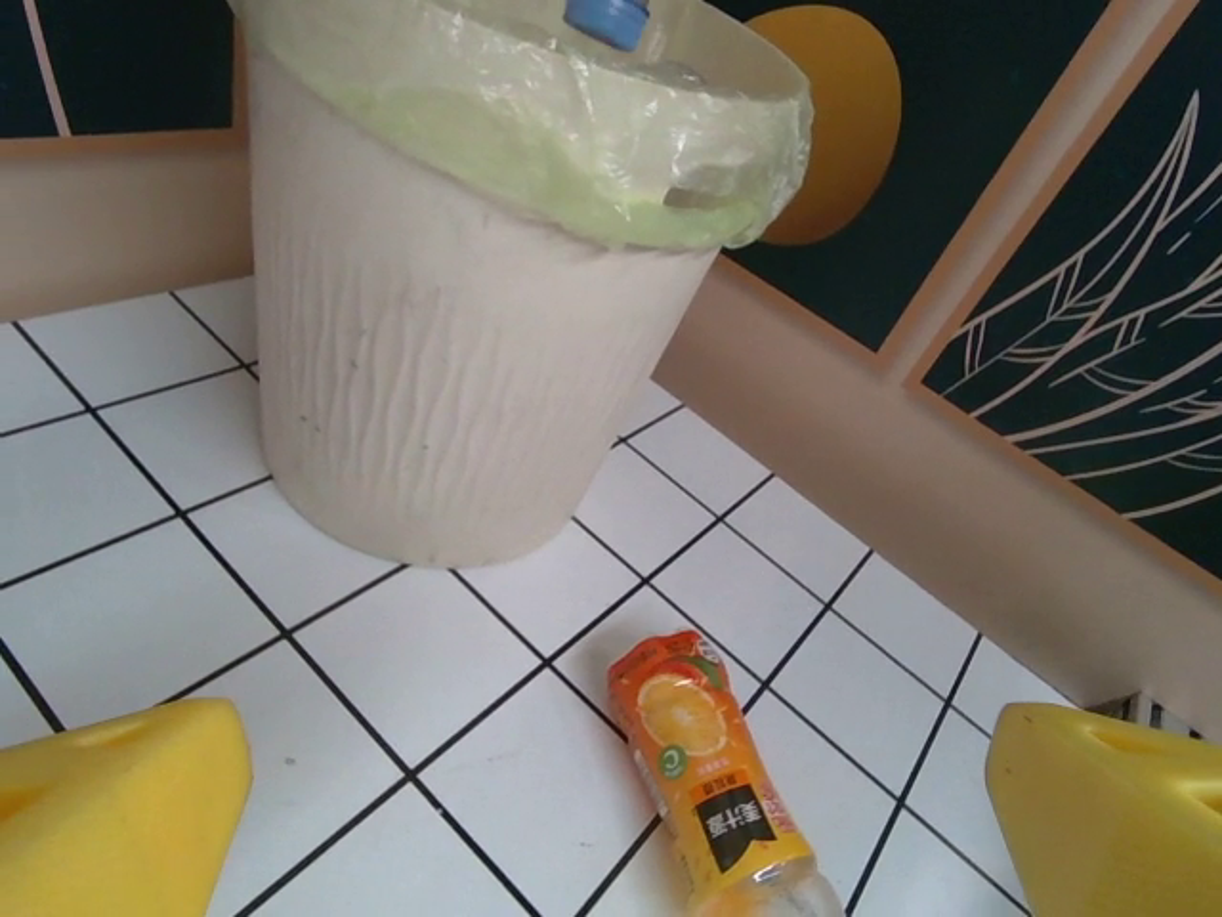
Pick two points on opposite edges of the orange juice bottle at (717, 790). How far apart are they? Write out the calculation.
True size: about 5.3 cm
Opposite edges: (664, 816), (765, 767)
Size in the image = sqrt((765 - 664)^2 + (816 - 767)^2) = 112 px
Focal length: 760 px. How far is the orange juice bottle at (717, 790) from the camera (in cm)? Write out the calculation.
Depth = focal length * true size / size in the image = 760 * 5.3 / 112 = 36.0 cm
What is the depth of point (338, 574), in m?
0.429
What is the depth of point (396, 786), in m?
0.355
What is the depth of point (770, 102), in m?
0.300
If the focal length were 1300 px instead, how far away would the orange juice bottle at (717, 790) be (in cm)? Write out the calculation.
Depth = focal length * true size / size in the image = 1300 * 5.3 / 112 = 61.5 cm
